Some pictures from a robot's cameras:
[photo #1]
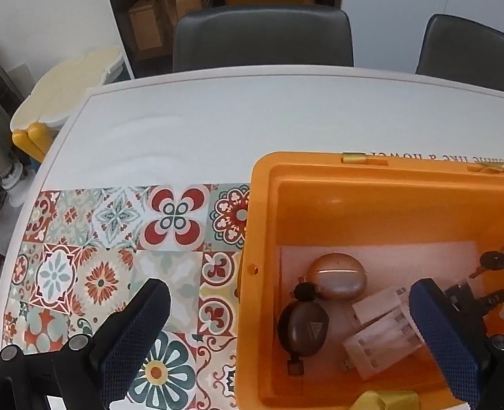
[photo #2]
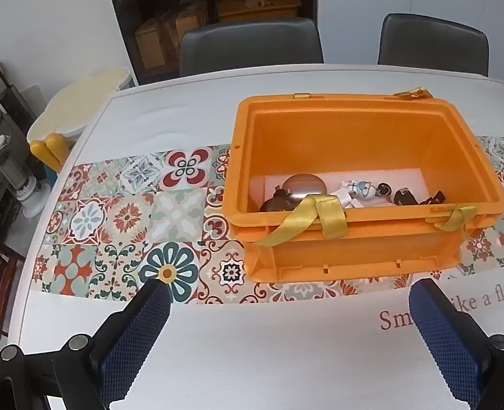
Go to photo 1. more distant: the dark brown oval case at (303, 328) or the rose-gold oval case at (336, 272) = the rose-gold oval case
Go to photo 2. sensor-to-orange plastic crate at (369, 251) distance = 0.312 m
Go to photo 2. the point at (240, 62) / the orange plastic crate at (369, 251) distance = 0.604 m
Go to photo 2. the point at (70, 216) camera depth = 0.480 m
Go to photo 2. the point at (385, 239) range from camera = 0.285 m
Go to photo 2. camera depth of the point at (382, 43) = 0.651 m
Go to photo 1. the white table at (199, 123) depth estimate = 0.471 m
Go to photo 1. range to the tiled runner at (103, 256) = 0.355 m
